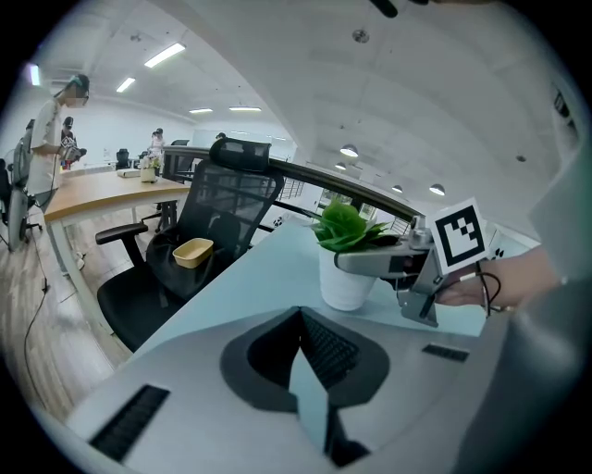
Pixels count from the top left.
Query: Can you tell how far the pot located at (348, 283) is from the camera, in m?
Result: 0.181 metres
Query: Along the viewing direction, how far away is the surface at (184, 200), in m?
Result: 0.714 metres
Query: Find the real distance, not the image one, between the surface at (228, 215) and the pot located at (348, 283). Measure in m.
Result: 0.611 metres
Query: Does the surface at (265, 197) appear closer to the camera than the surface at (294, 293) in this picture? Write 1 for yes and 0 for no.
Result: 0
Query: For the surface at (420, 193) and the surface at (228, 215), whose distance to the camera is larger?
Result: the surface at (420, 193)
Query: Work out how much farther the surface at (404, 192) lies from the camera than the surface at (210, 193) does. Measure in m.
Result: 5.008 metres
